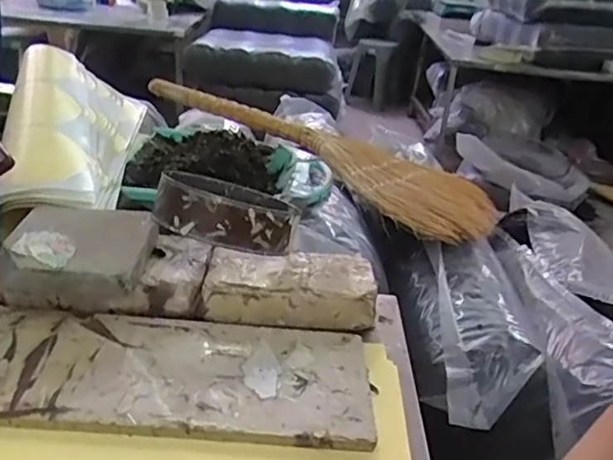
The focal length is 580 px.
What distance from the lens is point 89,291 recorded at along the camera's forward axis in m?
0.604

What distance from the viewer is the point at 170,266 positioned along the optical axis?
66.1 centimetres

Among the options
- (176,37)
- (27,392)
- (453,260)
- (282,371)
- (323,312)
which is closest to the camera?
(27,392)

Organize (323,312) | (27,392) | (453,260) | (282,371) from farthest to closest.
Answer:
1. (453,260)
2. (323,312)
3. (282,371)
4. (27,392)

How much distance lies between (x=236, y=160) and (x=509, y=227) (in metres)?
0.582

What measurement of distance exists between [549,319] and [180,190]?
0.500m

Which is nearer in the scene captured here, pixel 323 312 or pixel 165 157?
pixel 323 312

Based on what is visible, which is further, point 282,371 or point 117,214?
point 117,214

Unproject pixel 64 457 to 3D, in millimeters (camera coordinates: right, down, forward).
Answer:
(-198, 186, 472)

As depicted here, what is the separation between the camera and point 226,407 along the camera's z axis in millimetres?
538

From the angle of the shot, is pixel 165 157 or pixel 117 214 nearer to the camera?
pixel 117 214

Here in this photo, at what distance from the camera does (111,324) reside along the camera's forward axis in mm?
627

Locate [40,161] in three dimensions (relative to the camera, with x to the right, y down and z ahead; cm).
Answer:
(-38.4, -9.9, 83.4)

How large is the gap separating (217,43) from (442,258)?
2.159m

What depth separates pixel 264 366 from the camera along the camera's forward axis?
0.593m

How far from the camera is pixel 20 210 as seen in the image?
2.292 ft

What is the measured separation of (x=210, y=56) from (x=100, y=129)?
1.921 meters

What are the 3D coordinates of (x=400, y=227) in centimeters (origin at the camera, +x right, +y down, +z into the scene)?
(14.3, -0.4, 88.4)

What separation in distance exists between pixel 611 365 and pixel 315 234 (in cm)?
38.8

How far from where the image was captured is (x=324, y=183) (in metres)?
0.933

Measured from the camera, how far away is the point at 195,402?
0.534 meters

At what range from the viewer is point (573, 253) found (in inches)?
40.10

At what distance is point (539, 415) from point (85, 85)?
88.8 centimetres
